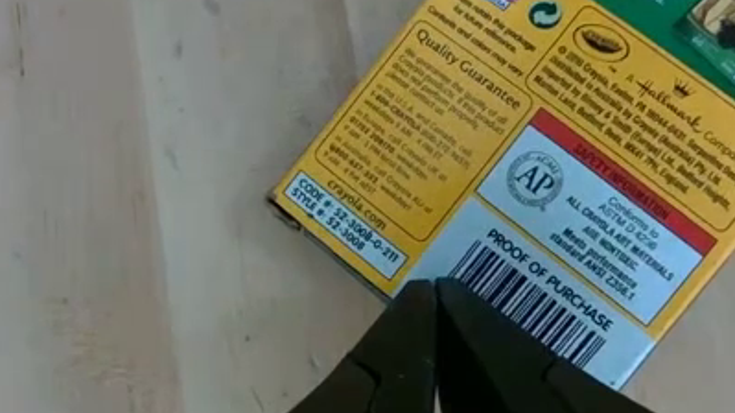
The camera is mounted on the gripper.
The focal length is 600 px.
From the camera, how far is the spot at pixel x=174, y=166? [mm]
115 mm
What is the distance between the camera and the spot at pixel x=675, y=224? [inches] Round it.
4 in
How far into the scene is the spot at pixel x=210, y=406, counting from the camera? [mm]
112 mm
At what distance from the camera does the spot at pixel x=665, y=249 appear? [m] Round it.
0.10 m
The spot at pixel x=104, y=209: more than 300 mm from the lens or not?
no
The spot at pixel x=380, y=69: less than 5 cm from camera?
no
